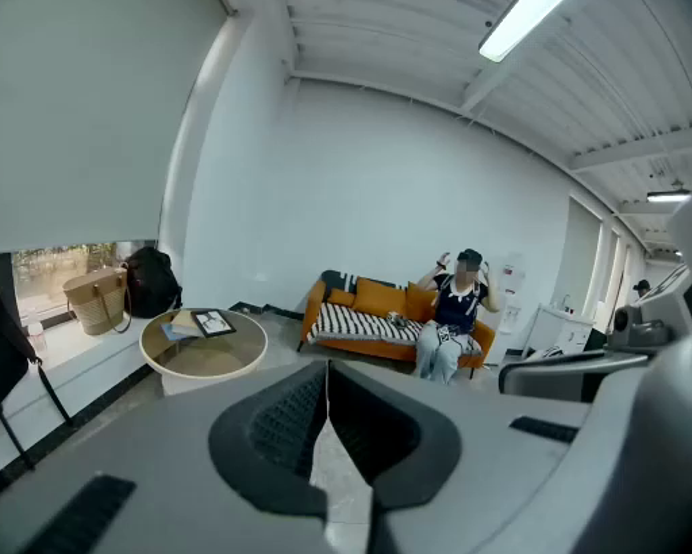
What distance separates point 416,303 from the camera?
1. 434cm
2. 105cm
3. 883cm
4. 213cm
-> 4
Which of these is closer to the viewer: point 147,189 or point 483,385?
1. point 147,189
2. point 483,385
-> 1
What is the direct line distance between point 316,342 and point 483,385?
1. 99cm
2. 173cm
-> 2
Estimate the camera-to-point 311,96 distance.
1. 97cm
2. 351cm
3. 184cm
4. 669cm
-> 3
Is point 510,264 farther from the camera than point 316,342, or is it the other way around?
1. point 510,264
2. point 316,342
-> 1
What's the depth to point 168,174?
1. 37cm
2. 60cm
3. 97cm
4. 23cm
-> 3
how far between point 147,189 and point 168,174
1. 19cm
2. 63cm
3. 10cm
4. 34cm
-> 1
